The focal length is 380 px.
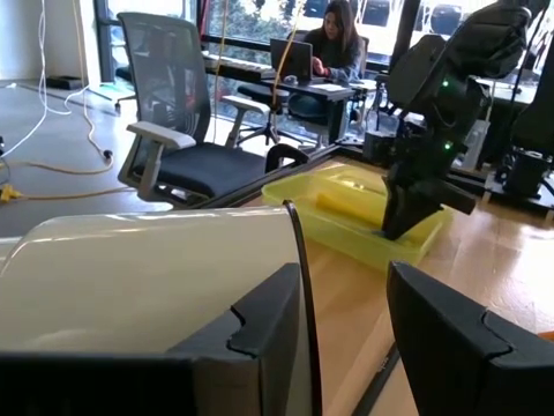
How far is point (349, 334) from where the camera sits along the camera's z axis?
326 mm

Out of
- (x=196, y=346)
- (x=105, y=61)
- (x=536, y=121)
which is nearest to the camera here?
(x=196, y=346)

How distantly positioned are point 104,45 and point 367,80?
3.10m

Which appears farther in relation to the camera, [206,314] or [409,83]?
[409,83]

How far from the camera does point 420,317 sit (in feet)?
0.25

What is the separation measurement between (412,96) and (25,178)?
9.242 ft

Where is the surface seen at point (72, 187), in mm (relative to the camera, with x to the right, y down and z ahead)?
(-1323, -130, 2499)

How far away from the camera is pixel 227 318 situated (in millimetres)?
72

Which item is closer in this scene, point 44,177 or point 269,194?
point 269,194

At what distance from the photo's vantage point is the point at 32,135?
3280 millimetres

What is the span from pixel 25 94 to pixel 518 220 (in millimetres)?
5079

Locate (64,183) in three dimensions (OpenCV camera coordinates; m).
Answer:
(-1.396, -0.162, 2.540)

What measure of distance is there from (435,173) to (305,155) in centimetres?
30.6

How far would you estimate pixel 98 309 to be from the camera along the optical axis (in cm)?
11.7

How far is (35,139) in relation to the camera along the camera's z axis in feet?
10.52

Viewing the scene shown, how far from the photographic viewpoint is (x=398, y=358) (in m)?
0.31

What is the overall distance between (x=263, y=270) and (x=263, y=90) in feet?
7.66

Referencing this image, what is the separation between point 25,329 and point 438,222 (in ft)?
1.53

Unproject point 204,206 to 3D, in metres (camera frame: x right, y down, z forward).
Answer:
(-0.094, -0.002, 0.502)

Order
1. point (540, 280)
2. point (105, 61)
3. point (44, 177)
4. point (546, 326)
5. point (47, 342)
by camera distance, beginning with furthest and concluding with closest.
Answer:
1. point (105, 61)
2. point (44, 177)
3. point (540, 280)
4. point (546, 326)
5. point (47, 342)

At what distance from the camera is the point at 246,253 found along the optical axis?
4.94 inches

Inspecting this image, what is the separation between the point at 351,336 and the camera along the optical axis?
0.32m

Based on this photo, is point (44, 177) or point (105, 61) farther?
point (105, 61)
